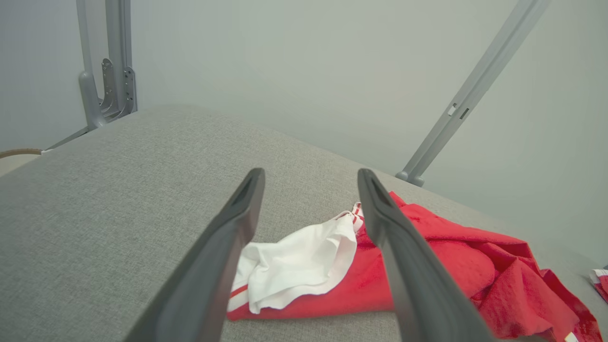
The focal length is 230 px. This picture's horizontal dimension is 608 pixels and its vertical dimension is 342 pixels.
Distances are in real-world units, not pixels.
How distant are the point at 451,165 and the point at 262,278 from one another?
76.9 centimetres

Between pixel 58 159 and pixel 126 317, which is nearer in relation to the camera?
pixel 126 317

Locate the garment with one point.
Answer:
(451,266)

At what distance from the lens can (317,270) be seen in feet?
0.66

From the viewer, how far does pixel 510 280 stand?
22.0cm

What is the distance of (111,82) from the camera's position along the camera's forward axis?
2.373ft

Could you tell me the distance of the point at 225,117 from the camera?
44.0 cm

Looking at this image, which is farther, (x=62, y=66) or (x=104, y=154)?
(x=62, y=66)

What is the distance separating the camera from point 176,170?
28.4 centimetres

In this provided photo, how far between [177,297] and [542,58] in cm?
87.1

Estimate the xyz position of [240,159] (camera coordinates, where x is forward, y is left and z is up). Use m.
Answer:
(0.335, 0.092, 0.007)

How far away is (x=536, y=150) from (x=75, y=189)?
104.9 cm

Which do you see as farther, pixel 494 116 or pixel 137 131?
pixel 494 116

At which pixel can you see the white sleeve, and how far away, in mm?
(304, 258), 210 mm

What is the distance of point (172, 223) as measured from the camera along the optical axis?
0.23 meters

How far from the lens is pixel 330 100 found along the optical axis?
2.291 feet

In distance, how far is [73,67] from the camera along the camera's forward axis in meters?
0.56

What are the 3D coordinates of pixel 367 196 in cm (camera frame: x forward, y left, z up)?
(9.1, -2.5, -1.3)

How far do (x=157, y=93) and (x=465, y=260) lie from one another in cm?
91.1
